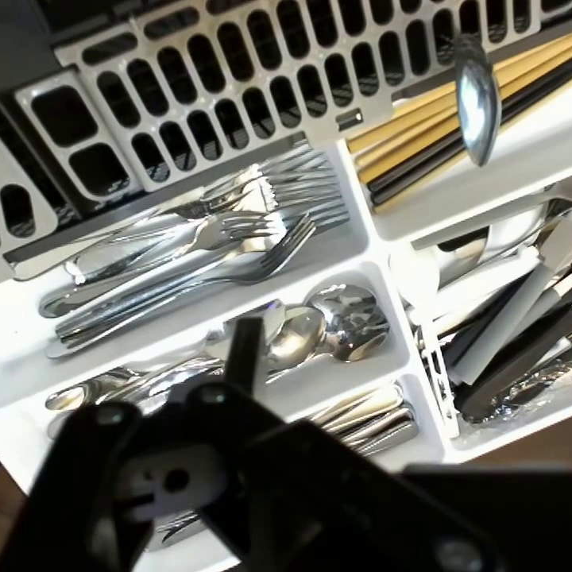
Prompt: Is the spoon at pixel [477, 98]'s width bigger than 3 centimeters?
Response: no

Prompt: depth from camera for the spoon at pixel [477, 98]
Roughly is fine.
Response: About 0.22 meters.

